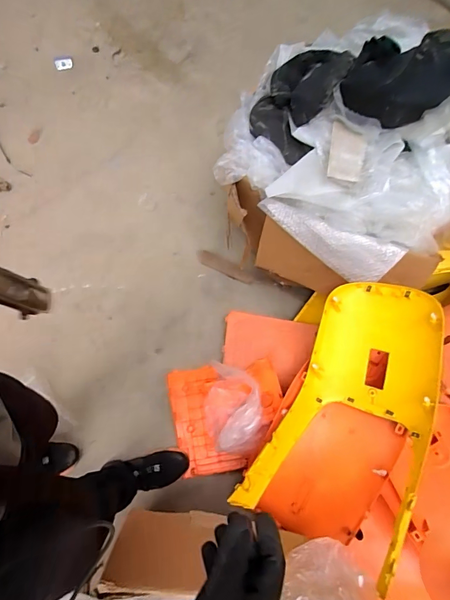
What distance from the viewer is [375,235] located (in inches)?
40.45

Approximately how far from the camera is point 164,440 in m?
1.183

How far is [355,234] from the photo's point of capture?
3.279 ft

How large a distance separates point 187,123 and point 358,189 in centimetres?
105.0

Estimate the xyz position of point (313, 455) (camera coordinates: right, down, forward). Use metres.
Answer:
(0.254, 0.444, 1.067)

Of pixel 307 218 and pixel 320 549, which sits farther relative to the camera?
pixel 307 218

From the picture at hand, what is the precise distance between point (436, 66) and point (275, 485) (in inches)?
48.78

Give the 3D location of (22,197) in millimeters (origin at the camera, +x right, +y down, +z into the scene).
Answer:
(-842, -426, 1483)

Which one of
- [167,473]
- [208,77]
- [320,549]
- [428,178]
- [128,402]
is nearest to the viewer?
[320,549]

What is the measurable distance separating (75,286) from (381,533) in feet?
4.232

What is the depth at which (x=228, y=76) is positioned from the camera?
1.739m

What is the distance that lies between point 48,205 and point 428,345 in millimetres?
1457

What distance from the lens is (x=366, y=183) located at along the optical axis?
3.274 ft

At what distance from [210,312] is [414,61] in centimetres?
94.6

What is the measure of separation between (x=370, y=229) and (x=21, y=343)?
118.1 centimetres

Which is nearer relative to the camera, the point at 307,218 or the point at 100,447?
the point at 307,218

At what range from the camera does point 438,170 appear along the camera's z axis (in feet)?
3.179

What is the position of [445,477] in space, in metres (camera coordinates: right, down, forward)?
(0.615, 0.495, 1.050)

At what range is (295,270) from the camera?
1.154 metres

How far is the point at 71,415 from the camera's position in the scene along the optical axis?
116.5cm

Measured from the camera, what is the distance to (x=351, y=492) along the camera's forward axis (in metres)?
0.987

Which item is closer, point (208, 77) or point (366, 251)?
point (366, 251)

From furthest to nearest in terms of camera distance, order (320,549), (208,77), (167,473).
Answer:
(208,77) → (167,473) → (320,549)
